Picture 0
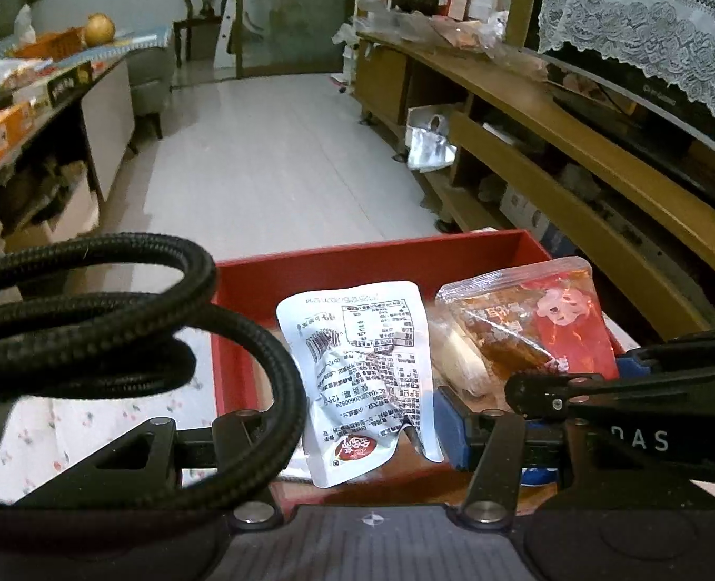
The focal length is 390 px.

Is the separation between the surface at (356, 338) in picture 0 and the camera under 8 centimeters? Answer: Nope.
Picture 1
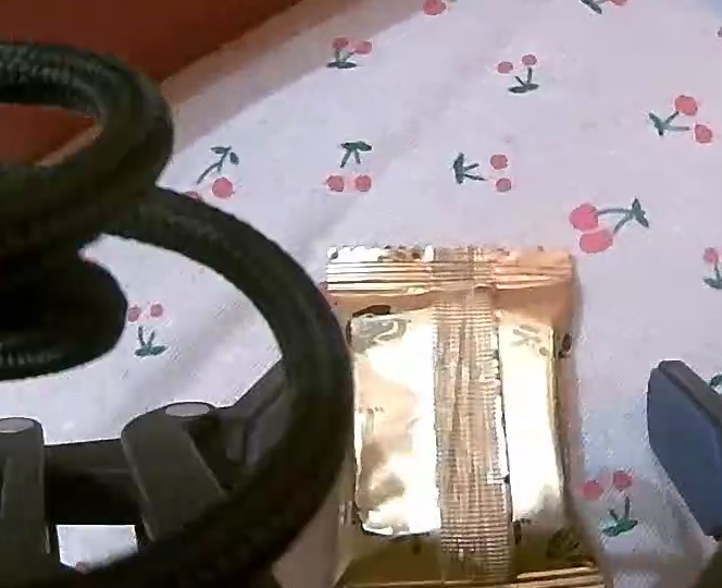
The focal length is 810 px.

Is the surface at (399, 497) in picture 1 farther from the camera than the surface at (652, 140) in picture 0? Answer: Nope.
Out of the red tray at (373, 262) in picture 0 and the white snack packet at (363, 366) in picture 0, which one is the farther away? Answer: The red tray.
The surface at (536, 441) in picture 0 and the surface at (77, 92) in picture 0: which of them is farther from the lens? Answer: The surface at (77, 92) in picture 0.
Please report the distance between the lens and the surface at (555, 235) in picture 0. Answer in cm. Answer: ~64.0 centimeters.
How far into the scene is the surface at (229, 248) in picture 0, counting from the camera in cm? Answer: ~85.6 centimeters.
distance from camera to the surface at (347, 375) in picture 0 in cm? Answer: ~14.6 centimeters.
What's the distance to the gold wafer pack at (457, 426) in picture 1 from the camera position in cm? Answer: ~14.7 centimeters.
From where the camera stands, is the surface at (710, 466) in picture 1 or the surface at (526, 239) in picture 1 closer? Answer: The surface at (710, 466) in picture 1.
